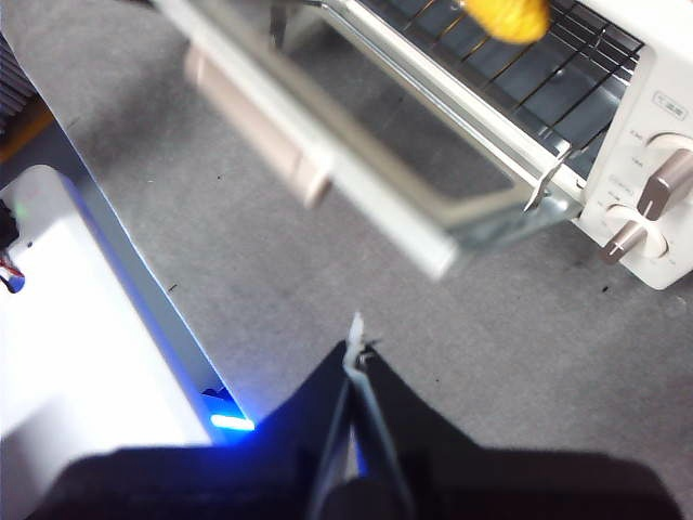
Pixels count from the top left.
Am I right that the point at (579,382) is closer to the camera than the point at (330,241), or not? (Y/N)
Y
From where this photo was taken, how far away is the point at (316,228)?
Roughly 0.399 m from the viewpoint.
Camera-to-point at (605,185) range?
About 0.256 m.
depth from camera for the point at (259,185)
I'd say 0.424 m.
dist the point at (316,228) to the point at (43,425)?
roughly 0.282 m
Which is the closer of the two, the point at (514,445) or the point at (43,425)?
The point at (514,445), by the look of it.
